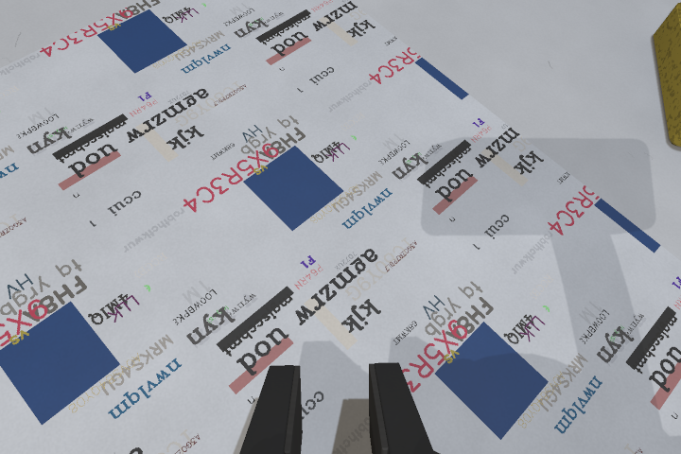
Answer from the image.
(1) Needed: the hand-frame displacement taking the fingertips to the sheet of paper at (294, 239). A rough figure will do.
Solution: 12 millimeters left, 29 millimeters up and 47 millimeters forward, gripper frame.
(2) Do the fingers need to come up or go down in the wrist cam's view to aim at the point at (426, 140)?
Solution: I'd say up.
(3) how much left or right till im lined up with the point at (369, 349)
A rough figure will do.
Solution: Roughly 10 millimeters right for the point at (369, 349).
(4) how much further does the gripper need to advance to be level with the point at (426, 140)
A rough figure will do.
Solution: 78 millimeters along the approach axis.
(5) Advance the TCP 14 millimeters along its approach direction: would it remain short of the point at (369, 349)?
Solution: Yes.
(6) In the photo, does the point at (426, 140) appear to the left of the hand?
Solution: No.
